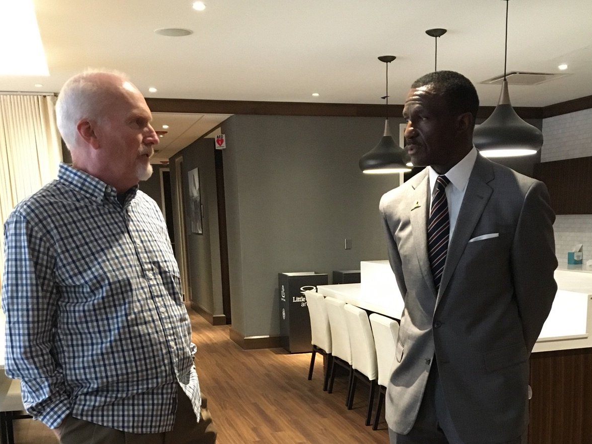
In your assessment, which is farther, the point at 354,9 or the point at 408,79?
the point at 408,79

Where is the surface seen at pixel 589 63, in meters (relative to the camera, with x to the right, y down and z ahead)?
(2.54, -1.37, 4.57)

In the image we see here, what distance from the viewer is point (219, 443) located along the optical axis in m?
3.53

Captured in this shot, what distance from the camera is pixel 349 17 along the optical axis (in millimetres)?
3343

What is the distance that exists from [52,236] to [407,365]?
103 centimetres

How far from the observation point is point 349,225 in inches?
249

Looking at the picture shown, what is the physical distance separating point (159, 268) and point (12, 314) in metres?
0.37

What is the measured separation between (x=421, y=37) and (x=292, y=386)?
3061 millimetres

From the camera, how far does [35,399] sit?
4.10ft

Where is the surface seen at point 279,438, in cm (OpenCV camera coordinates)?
(-11, 147, 358)

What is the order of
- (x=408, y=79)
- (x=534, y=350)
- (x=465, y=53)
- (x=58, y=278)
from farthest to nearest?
(x=408, y=79), (x=465, y=53), (x=534, y=350), (x=58, y=278)

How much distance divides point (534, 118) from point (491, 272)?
6273 millimetres

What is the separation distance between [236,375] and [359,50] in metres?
3.14

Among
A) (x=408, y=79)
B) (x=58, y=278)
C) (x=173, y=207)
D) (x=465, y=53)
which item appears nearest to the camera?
(x=58, y=278)

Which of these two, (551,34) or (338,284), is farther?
(338,284)

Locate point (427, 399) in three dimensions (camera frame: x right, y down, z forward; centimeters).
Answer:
(37, 50, 149)

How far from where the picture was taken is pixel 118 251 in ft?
4.44

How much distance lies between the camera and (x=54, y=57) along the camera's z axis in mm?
4065

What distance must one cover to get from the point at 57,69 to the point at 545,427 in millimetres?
4383

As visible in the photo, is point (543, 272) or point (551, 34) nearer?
point (543, 272)

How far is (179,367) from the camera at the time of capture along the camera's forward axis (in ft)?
4.70

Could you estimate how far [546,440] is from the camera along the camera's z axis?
288 cm

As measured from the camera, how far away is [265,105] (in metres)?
5.95
